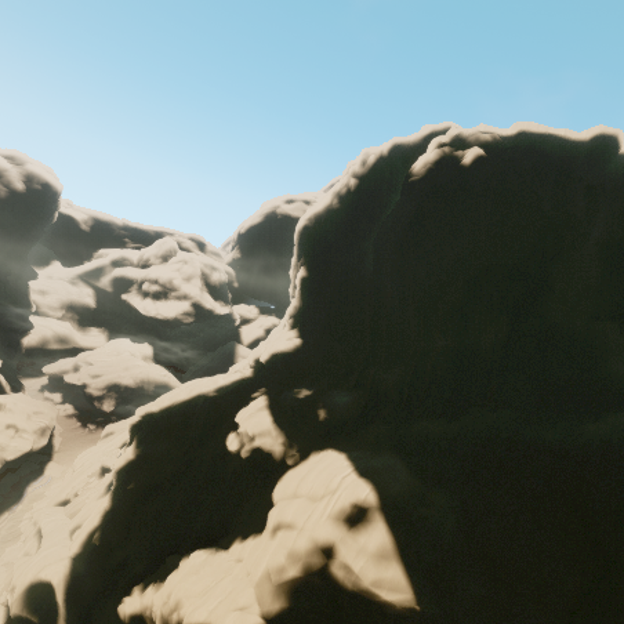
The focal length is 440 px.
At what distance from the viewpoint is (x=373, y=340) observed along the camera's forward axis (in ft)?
117

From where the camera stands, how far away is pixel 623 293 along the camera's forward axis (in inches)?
1273

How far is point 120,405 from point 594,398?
58.9m

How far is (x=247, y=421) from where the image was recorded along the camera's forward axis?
3131 centimetres

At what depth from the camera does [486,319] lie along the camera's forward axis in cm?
3166

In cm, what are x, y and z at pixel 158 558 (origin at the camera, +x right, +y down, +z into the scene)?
(-988, 1573, 3004)

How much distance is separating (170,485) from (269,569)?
35.3 ft

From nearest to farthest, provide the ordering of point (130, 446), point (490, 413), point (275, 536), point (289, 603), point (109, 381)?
point (289, 603), point (275, 536), point (490, 413), point (130, 446), point (109, 381)

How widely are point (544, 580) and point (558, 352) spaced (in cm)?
1359

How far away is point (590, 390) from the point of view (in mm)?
30432

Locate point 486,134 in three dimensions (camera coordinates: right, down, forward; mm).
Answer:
(12265, -12485, 29858)

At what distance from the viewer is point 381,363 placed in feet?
118

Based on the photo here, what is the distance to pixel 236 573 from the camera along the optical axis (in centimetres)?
2585

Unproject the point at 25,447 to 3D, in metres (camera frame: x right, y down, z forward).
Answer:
(-29.79, 13.93, 47.65)

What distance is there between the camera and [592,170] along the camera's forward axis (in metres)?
31.4

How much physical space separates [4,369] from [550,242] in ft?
204

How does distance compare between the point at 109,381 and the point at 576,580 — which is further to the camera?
the point at 109,381

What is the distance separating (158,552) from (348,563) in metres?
14.1

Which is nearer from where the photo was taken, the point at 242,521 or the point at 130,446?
the point at 242,521

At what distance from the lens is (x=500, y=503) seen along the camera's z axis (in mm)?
26144

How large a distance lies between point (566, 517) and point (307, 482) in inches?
578

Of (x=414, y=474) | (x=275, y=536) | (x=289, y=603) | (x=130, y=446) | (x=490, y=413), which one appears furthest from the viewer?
(x=130, y=446)

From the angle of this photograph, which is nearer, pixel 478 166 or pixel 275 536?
pixel 275 536
